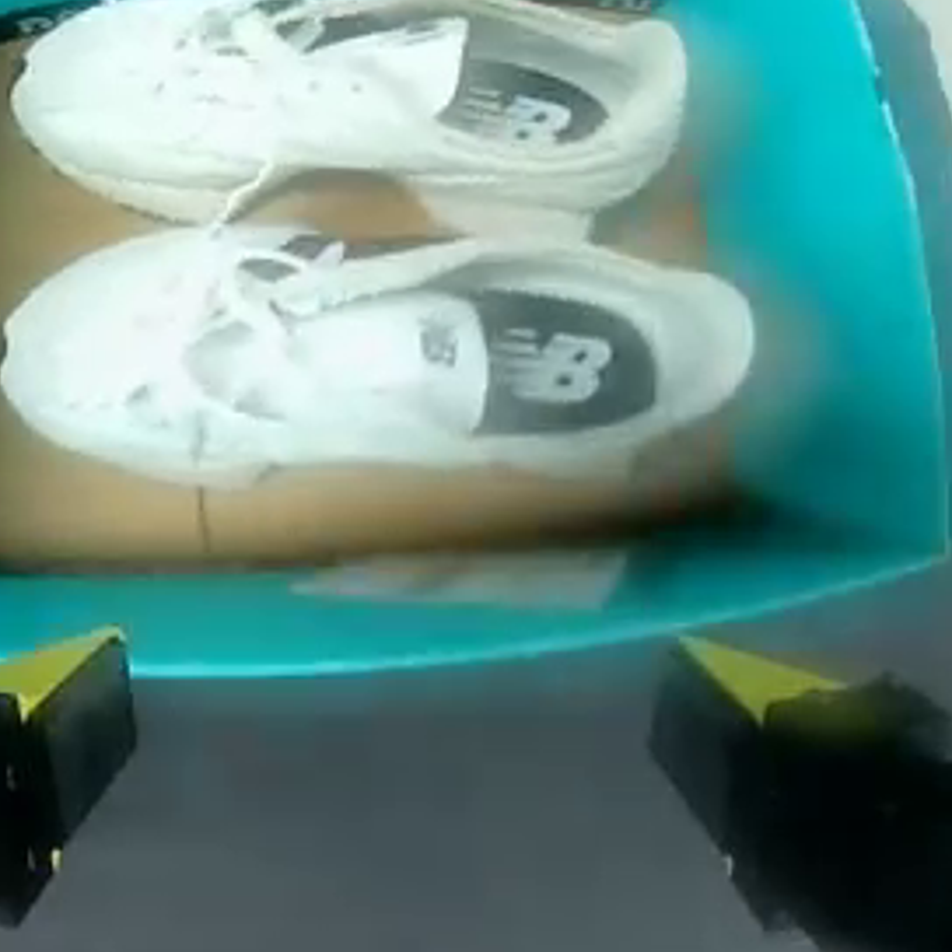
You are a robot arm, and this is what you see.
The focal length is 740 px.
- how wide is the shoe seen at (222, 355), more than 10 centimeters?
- No.
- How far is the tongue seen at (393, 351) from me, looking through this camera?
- The tongue seen at (393, 351) sits about 24.9 centimeters away.
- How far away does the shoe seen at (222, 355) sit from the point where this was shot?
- It's roughly 24.9 centimeters from the lens.
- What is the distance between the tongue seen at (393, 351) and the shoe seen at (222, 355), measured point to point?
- ~5.9 centimeters
